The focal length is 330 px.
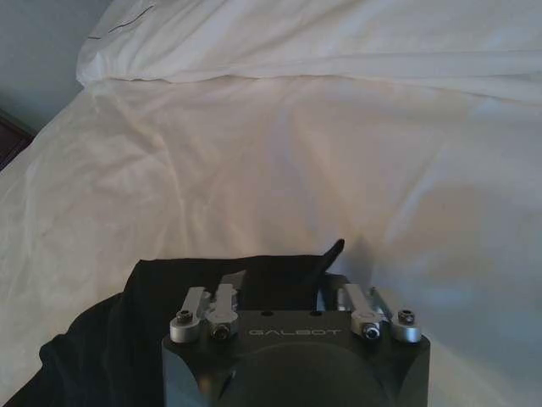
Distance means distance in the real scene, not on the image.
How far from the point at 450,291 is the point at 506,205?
0.055 m

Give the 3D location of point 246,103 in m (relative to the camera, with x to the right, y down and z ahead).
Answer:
(-0.026, -0.126, 0.406)

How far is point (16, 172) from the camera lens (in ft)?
3.316

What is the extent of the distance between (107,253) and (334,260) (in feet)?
1.035

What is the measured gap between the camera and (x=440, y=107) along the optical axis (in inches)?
8.90

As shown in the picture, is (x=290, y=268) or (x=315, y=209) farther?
(x=315, y=209)

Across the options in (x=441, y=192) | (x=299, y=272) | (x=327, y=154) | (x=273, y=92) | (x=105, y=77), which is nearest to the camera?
(x=441, y=192)

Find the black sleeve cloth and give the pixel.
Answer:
(170, 297)

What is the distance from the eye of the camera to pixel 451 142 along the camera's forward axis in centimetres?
20.7

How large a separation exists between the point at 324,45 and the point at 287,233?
16.6 centimetres

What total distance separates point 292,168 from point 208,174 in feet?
0.411

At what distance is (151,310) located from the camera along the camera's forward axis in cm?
27.0

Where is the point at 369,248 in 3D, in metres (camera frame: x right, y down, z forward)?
(0.064, 0.026, 0.208)

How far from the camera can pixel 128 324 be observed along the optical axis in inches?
10.79

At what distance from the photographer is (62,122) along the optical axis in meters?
1.036

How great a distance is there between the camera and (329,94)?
0.307 metres

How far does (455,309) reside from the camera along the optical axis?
0.166 meters

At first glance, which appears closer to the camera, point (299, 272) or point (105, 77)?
point (299, 272)
